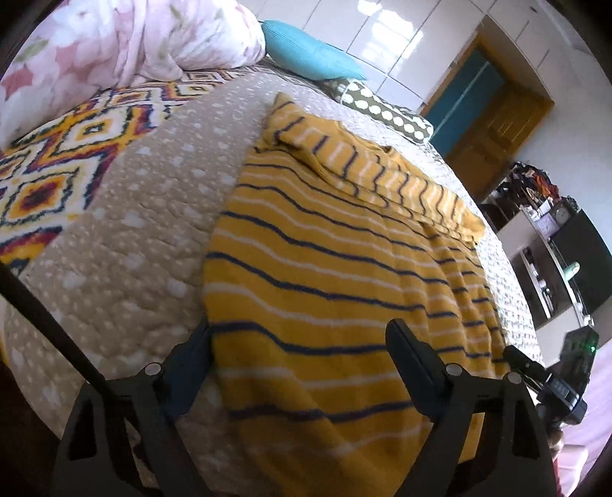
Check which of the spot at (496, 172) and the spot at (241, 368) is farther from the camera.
Probably the spot at (496, 172).
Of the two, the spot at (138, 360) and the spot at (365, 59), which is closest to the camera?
The spot at (138, 360) sits closer.
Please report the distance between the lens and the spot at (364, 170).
Close to 275 mm.
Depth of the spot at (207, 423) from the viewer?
Around 82 mm.
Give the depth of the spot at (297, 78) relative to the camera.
About 726 mm.
